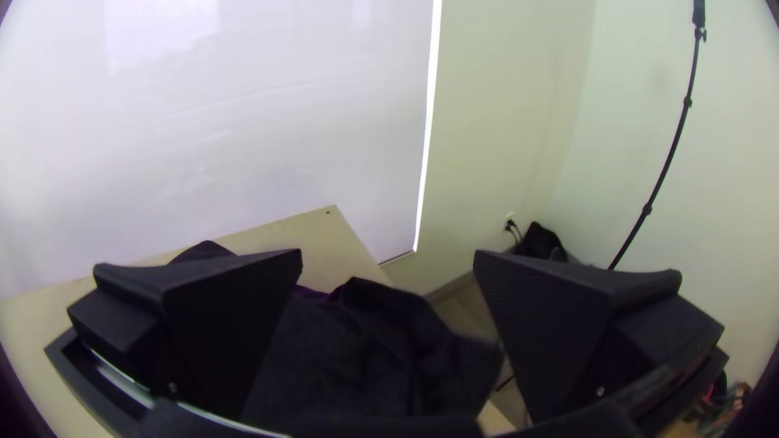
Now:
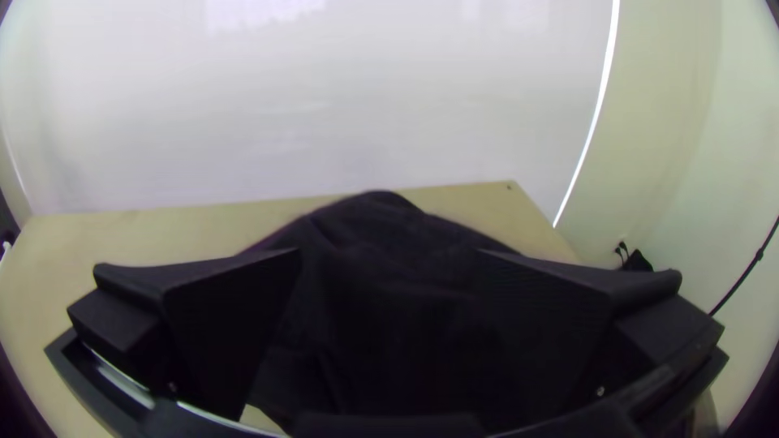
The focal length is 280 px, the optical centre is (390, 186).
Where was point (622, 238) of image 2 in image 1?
[510, 216]
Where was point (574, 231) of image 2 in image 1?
[445, 224]
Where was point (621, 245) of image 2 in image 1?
[509, 223]
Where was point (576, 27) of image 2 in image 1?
[388, 54]
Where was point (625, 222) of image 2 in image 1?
[507, 201]
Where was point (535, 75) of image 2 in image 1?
[351, 109]
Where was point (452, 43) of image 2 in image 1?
[269, 105]
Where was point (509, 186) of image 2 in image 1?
[328, 212]
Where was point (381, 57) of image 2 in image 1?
[218, 132]
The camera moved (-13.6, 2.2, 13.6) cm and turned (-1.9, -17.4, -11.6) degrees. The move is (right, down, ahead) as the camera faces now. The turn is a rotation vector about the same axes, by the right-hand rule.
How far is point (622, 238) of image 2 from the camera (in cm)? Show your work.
In image 1: (510, 216)
Lens distortion: too large to triangulate
Depth: about 88.0 cm
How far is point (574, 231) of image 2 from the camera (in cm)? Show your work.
In image 1: (445, 224)
Lens distortion: too large to triangulate
Depth: about 74.0 cm
